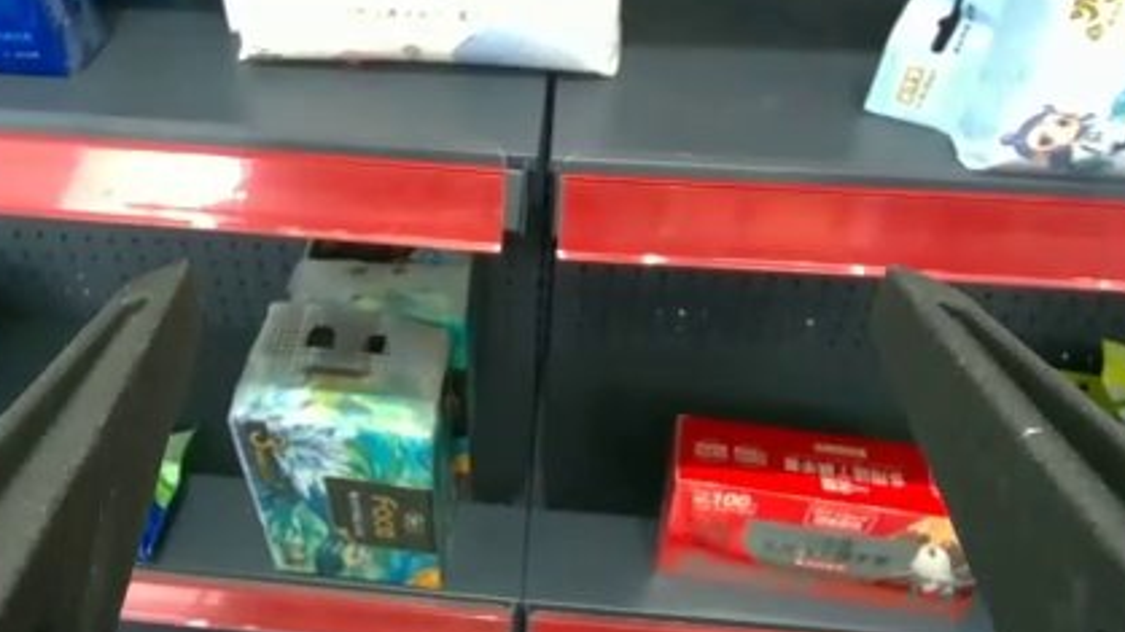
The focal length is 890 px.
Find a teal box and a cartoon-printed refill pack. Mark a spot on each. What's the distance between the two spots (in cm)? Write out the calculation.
Teal box: pixel (335, 407), depth ≈ 56.5 cm
Cartoon-printed refill pack: pixel (1112, 38), depth ≈ 35.4 cm
Gap across the image ≈ 38.1 cm
Depth gap = 56.5 − 35.4 = 21.1 cm
Distance = √(gap across the image² + depth gap²) = √(38.1² + 21.1²) = 43.6 cm
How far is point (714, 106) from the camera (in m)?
0.44
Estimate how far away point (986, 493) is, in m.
0.10
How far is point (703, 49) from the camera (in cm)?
49.3
